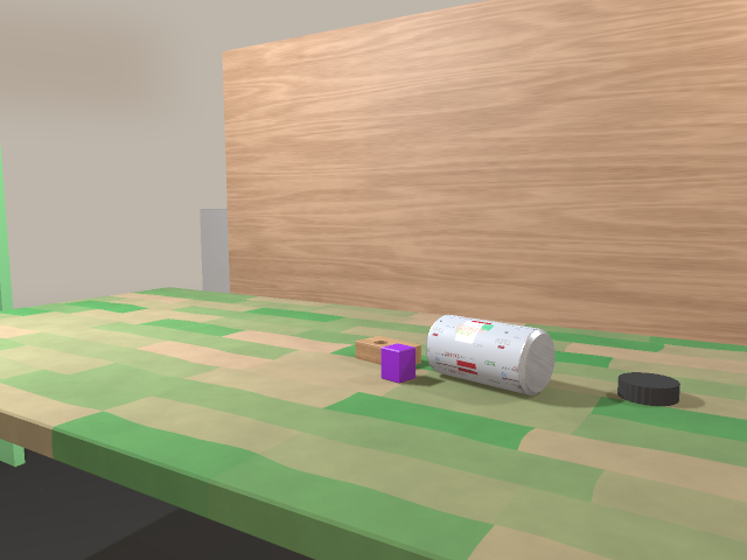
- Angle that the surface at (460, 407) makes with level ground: 0 degrees
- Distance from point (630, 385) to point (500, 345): 0.127 meters
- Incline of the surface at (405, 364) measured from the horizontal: 90 degrees
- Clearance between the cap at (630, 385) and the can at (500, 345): 0.061 meters
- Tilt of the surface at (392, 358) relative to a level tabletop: 90 degrees
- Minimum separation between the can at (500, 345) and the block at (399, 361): 0.012 meters
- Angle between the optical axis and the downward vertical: 83 degrees
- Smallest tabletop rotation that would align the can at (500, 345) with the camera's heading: 45 degrees
